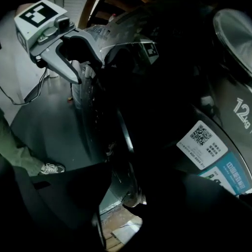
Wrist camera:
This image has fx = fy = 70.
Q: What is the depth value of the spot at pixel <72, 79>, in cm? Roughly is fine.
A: 10 centimetres.
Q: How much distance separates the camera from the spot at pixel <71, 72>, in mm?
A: 95 millimetres.
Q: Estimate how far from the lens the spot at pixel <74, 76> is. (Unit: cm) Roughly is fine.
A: 10 centimetres.
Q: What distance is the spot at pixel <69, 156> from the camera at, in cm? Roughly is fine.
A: 56 centimetres.
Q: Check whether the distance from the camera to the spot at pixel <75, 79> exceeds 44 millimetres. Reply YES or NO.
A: YES.
